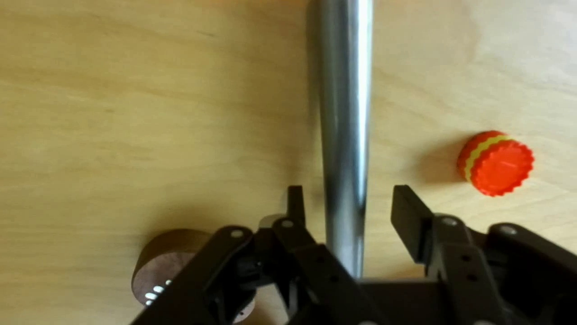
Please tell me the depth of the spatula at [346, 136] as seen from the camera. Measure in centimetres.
roughly 14.2 cm
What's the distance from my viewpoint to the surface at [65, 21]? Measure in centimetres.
roughly 12.8 cm
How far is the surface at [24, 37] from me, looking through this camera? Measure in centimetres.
roughly 12.8 cm
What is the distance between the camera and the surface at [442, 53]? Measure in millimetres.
roughly 154 mm
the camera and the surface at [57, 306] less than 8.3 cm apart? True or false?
false
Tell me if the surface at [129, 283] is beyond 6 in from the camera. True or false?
true
